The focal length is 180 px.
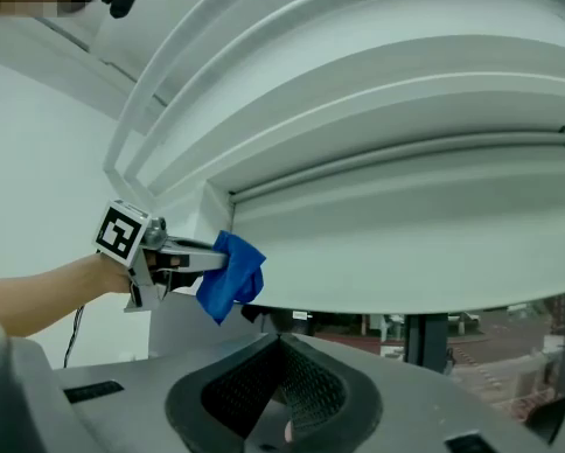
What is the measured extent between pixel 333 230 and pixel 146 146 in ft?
3.916

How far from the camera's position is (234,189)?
1020mm

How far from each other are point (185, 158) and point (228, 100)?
1.495 feet

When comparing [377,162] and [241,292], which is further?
[377,162]

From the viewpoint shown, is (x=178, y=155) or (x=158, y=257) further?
(x=178, y=155)

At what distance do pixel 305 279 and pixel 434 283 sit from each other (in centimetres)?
45.2

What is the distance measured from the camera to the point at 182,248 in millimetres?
242

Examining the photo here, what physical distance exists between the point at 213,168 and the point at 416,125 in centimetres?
95.8

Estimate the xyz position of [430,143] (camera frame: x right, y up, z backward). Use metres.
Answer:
(0.550, 0.329, -0.533)

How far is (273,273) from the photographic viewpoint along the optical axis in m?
0.752

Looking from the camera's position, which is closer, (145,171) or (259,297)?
(259,297)

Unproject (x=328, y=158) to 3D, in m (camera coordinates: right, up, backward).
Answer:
(0.200, 0.302, -0.751)

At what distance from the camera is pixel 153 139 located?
34.38 inches

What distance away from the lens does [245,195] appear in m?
0.990

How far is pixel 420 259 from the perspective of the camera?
47.7 cm

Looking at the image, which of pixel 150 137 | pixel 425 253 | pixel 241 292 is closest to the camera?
pixel 241 292

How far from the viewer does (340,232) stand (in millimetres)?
658

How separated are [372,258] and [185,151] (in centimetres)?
114.8

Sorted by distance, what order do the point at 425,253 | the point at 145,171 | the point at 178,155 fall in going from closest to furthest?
the point at 425,253 < the point at 178,155 < the point at 145,171

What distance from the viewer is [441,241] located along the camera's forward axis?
1.501 ft

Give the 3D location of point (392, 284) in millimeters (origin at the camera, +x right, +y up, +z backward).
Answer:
(359, -179, -499)

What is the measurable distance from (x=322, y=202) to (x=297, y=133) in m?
0.295

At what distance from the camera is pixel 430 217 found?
19.73 inches
